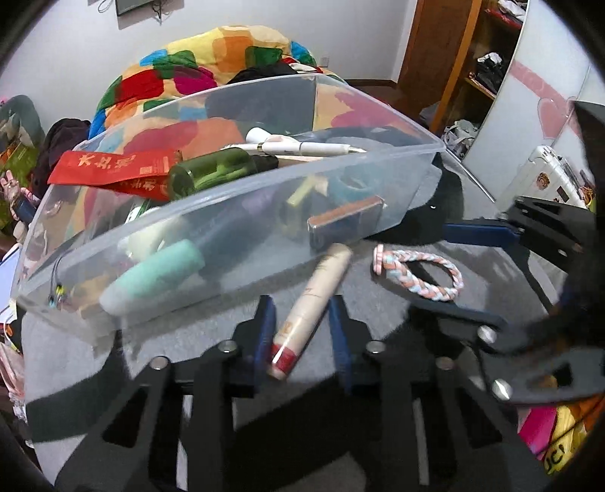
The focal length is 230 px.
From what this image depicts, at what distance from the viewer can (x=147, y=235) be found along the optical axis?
70 millimetres

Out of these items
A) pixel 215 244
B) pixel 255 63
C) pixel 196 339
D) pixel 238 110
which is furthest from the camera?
pixel 255 63

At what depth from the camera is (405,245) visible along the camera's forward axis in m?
0.16

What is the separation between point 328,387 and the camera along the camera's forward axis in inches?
3.97

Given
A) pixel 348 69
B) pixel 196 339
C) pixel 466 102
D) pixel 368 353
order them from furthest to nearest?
pixel 348 69, pixel 466 102, pixel 196 339, pixel 368 353

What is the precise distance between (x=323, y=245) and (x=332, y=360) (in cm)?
6.6

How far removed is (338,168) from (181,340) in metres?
0.12

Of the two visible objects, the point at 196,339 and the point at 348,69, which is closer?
the point at 196,339

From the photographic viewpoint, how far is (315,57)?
144.1cm

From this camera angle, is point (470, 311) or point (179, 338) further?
point (179, 338)

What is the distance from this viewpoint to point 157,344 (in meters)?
0.11

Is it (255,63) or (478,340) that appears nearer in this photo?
(478,340)

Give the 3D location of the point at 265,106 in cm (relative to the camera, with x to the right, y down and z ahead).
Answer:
(-3.7, -13.4, 19.7)

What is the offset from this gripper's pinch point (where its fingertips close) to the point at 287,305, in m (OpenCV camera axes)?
(-0.008, 0.000, -0.003)

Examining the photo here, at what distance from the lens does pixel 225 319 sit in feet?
0.40

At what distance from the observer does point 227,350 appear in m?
0.07

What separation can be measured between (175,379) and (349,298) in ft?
0.33

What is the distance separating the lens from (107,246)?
62 mm

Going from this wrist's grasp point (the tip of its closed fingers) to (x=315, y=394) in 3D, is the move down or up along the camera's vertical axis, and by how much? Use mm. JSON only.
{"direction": "down", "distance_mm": 40}

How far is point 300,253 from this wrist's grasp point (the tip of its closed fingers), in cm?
2.9

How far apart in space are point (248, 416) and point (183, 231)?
93 millimetres

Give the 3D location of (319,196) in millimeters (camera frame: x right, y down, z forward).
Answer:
(7, -21, 99)

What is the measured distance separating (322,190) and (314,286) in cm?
5.2

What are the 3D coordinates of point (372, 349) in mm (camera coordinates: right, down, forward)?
(25, 37, 74)

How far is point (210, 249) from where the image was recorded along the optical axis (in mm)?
94

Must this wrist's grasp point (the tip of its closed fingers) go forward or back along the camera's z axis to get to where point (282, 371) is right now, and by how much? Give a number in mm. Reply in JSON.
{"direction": "back", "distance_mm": 33}

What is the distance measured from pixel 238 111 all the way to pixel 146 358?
21.4cm
